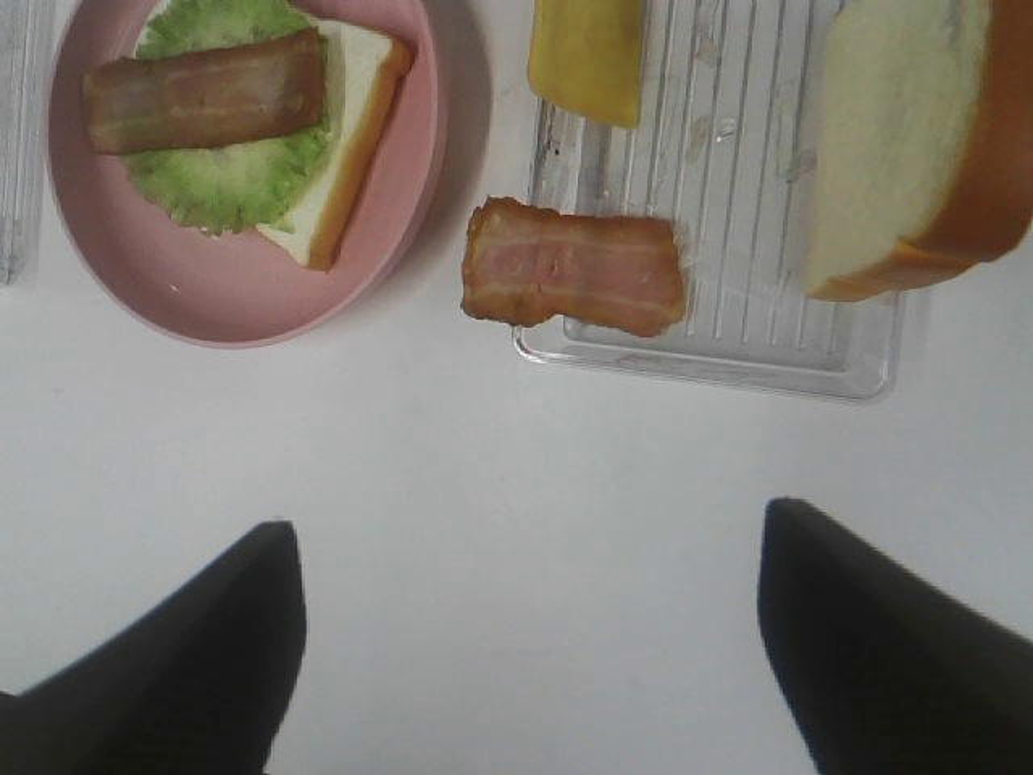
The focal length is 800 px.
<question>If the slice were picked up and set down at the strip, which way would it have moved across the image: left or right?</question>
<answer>left</answer>
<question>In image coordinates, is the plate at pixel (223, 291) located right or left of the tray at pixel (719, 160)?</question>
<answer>left</answer>
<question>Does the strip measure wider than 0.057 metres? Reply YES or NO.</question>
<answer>NO</answer>
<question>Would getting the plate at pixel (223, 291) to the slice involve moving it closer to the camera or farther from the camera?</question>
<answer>closer</answer>
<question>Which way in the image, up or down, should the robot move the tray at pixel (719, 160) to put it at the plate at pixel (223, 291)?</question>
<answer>down</answer>
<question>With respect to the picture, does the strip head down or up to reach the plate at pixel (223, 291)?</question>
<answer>down</answer>
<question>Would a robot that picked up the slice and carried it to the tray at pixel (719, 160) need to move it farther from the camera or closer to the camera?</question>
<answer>farther</answer>
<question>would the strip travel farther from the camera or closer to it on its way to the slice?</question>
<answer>closer</answer>
